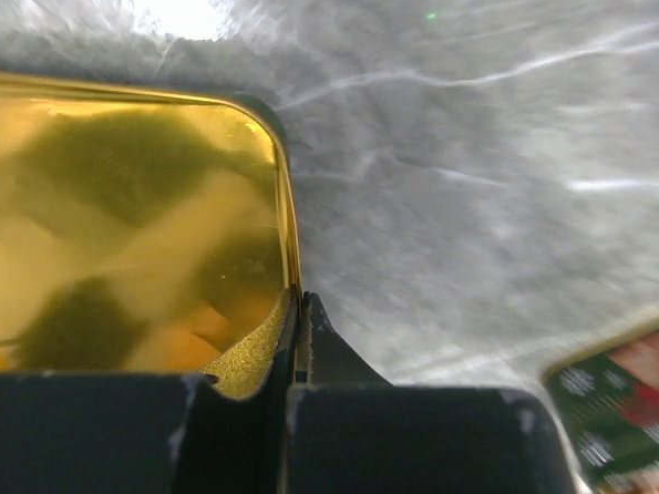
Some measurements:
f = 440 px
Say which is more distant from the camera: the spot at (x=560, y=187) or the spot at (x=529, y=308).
The spot at (x=529, y=308)
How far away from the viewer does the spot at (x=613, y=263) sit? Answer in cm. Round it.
17 centimetres
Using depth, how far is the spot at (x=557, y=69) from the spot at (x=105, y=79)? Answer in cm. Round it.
13 centimetres
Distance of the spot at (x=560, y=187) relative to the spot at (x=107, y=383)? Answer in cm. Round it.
15 centimetres
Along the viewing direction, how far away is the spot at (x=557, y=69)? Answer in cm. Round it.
12 centimetres
